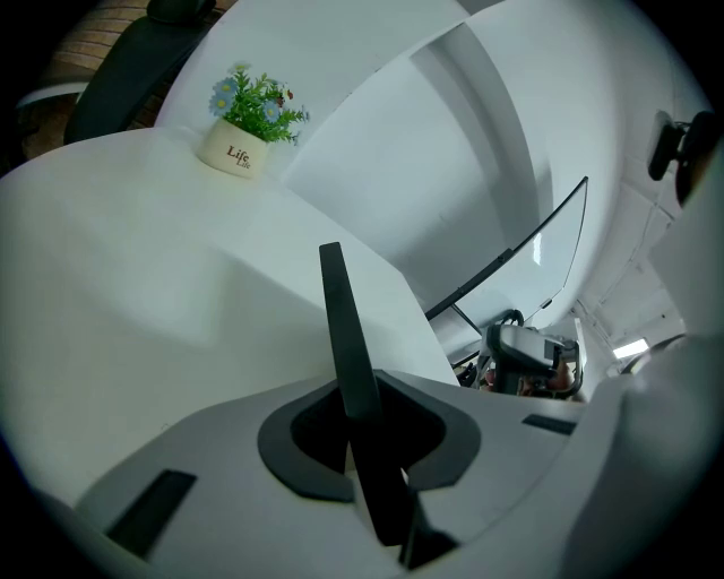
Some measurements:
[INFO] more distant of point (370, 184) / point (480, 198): Point (480, 198).
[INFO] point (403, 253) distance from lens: 80 cm.
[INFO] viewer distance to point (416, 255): 82 cm.
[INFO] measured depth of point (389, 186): 58 cm.
